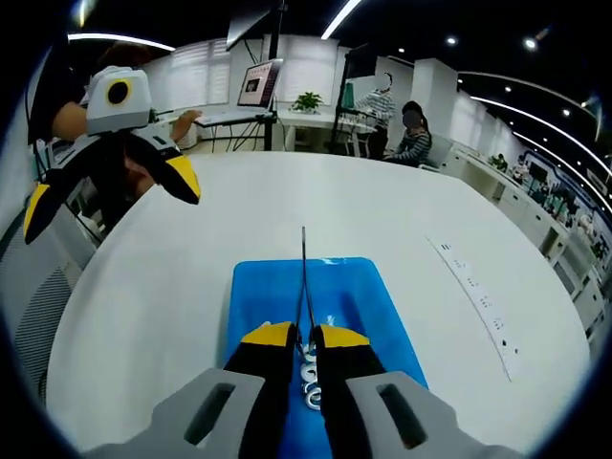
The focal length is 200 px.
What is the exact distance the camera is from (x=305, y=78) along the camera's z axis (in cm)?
323.2

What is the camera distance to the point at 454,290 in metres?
0.22

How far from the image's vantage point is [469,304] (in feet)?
0.64

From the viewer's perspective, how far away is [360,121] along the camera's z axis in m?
1.89

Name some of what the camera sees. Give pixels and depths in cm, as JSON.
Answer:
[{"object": "washers", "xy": [311, 383], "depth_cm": 12.3}, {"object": "container", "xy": [263, 297], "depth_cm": 17.8}, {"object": "tweezers", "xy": [304, 280], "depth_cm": 17.5}]

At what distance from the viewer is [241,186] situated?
1.277 feet

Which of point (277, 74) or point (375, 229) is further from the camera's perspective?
point (277, 74)

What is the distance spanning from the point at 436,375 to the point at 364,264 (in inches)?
5.44

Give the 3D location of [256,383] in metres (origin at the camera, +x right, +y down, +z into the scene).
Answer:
(-0.017, 0.049, 0.051)

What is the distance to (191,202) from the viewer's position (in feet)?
0.41

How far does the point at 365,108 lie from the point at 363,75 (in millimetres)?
345

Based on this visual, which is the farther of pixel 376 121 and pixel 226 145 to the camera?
pixel 226 145

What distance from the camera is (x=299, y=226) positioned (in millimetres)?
299

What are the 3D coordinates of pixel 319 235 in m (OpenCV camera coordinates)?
(0.016, 0.004, 0.285)

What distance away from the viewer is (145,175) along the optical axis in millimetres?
537

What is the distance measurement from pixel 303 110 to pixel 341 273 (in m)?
3.06

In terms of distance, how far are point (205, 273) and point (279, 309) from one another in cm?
9.8

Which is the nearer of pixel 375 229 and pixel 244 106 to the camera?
pixel 375 229
